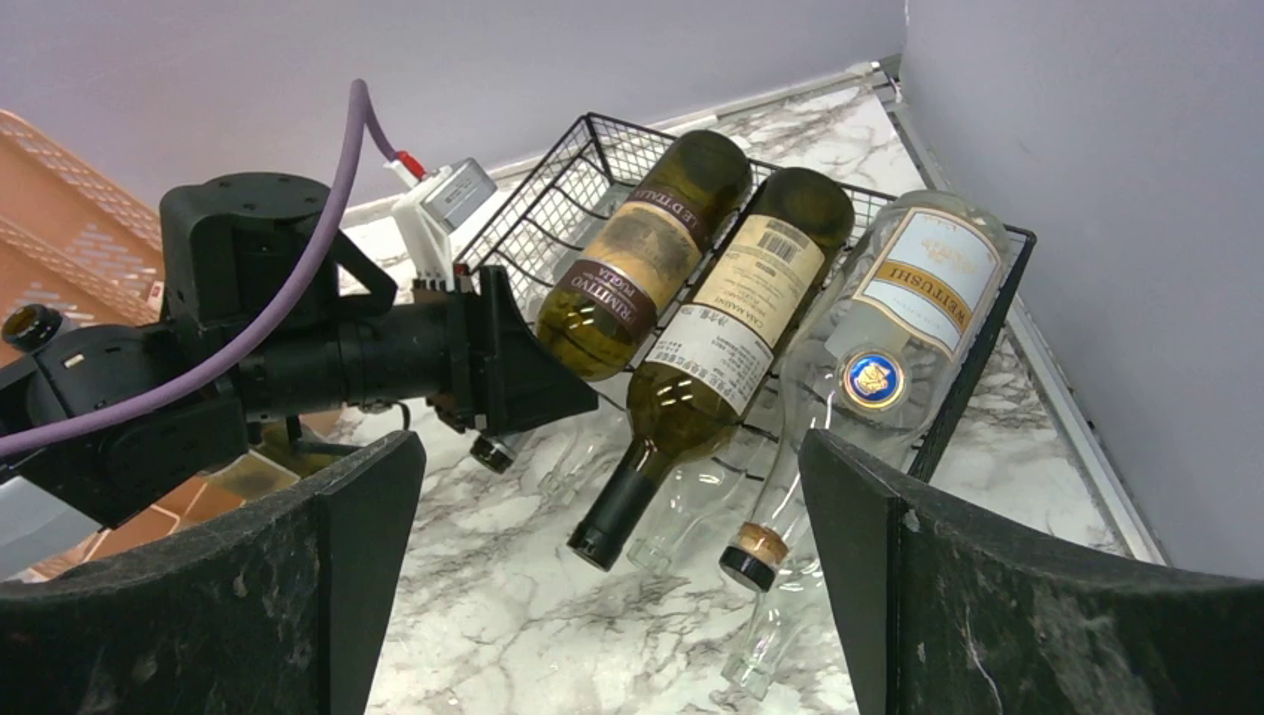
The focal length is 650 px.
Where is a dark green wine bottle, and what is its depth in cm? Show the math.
Pixel: (607, 301)
Opposite edges: (608, 221), (683, 281)
Apparent size = √((683 - 608)² + (281 - 221)²) = 96 px
True size ≈ 6.6 cm
Distance from the camera = focal length × true size / apparent size = 650 × 6.6 / 96 = 44.7 cm
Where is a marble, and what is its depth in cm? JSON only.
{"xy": [523, 633], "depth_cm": 49.8}
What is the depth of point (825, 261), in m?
0.425
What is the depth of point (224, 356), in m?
0.278
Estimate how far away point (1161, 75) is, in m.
0.370
